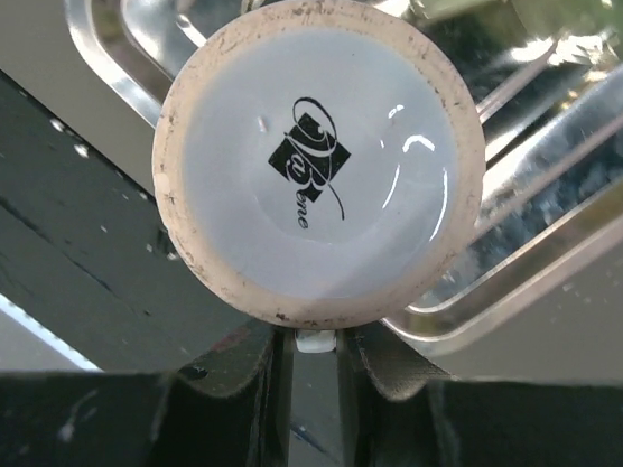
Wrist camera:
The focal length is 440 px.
Judging by eye, the spot at pixel (235, 445) is 2.1 inches from the camera.
Between the spot at pixel (396, 62) and the spot at pixel (215, 308), the lens is nearest to the spot at pixel (396, 62).
Of the spot at pixel (275, 244) and the spot at pixel (566, 1), the lower depth value goes to the spot at pixel (275, 244).
The direct distance between the spot at pixel (566, 1) and the spot at pixel (215, 308) works out to 8.4 inches.
From the lens, the spot at pixel (264, 327) is about 3.9 inches away.
The estimated depth of the spot at pixel (295, 86) from the camera is 3.4 inches.
